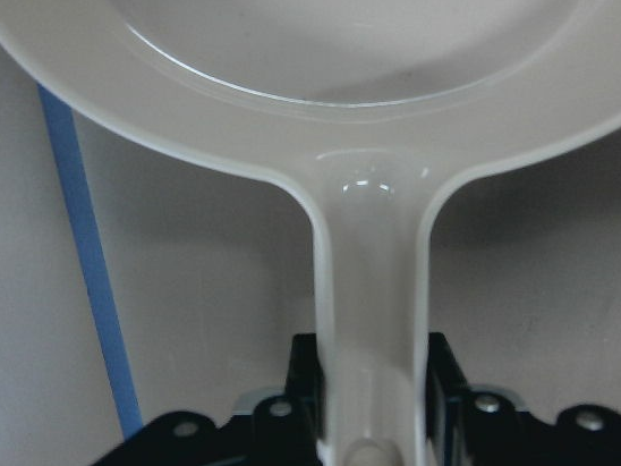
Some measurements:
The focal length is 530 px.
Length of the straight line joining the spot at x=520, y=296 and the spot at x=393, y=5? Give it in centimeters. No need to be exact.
roughly 13 cm
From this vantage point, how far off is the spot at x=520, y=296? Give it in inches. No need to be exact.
Maybe 9 in.
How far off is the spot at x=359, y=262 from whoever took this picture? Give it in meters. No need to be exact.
0.15 m, roughly.
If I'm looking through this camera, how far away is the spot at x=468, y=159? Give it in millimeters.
About 148 mm.
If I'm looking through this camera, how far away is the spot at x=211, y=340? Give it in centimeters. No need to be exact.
Roughly 23 cm.
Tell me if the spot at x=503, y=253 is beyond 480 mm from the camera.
no
